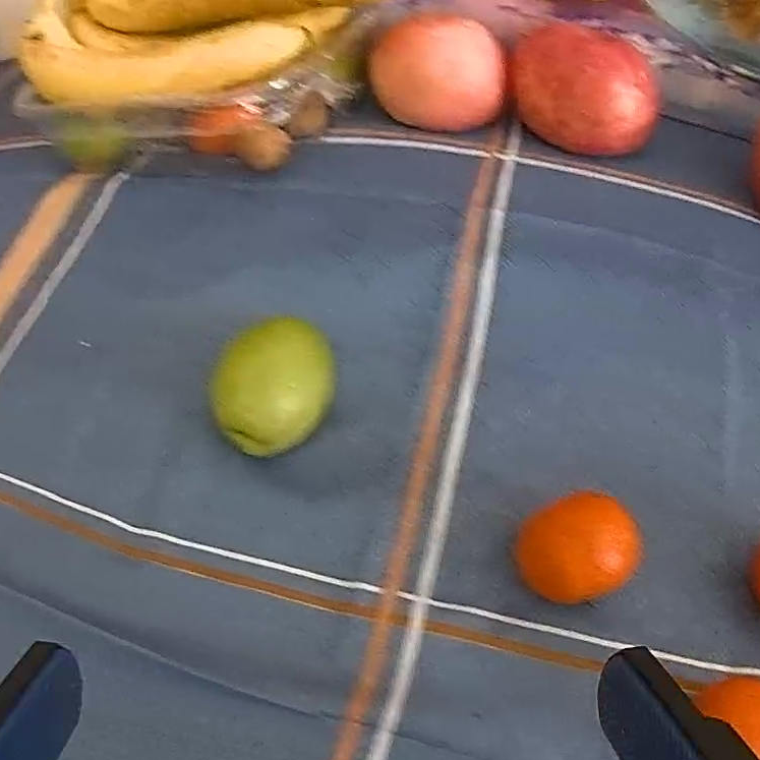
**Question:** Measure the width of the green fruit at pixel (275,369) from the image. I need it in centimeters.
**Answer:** ~4.4 centimetres

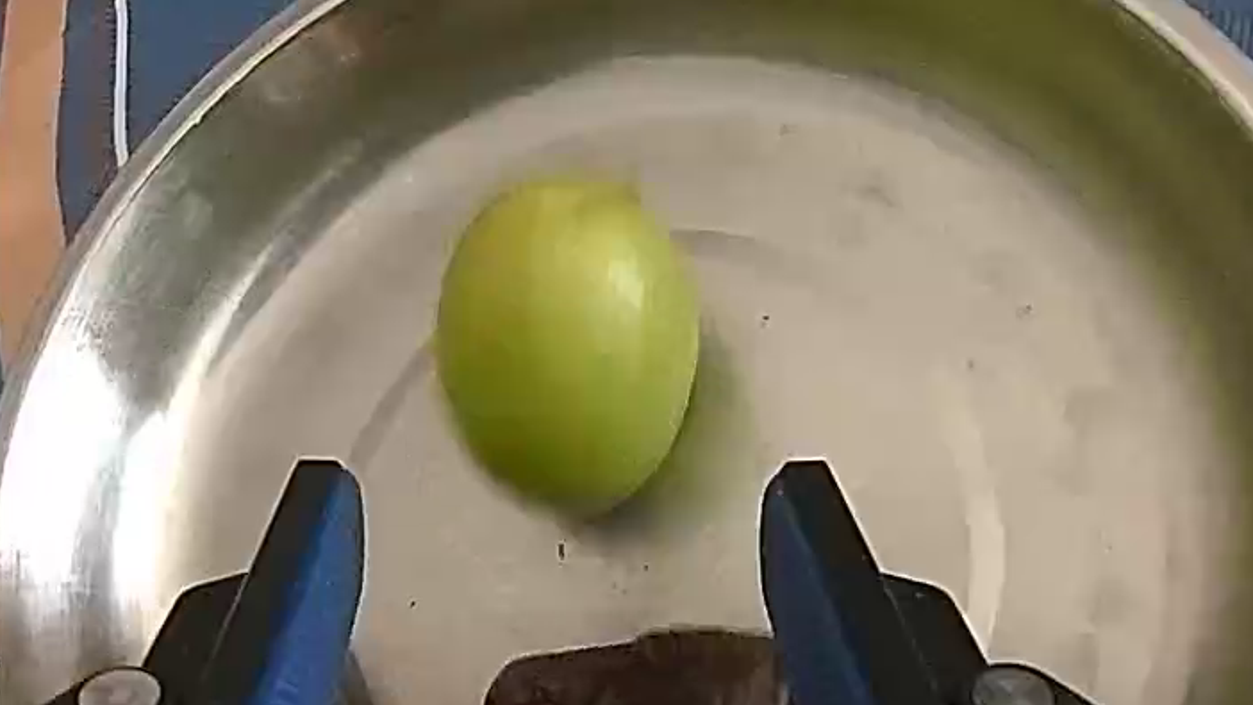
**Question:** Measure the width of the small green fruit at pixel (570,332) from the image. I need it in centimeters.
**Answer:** ~3.9 centimetres

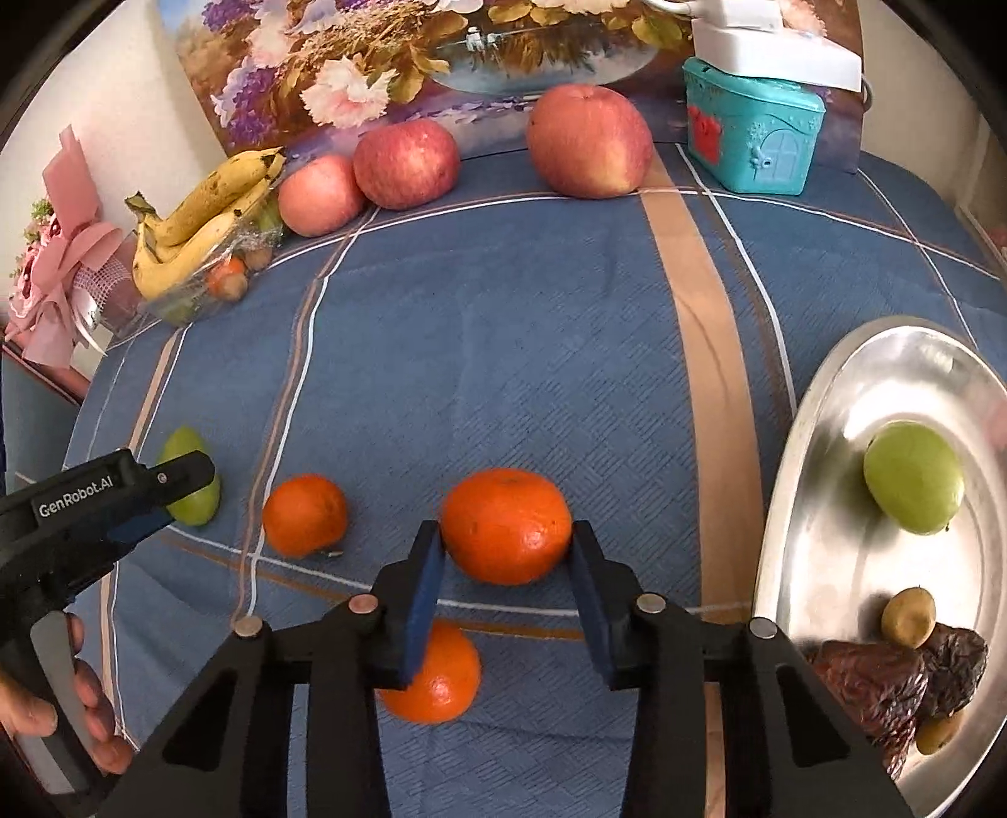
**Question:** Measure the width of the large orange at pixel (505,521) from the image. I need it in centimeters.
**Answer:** ~3.8 centimetres

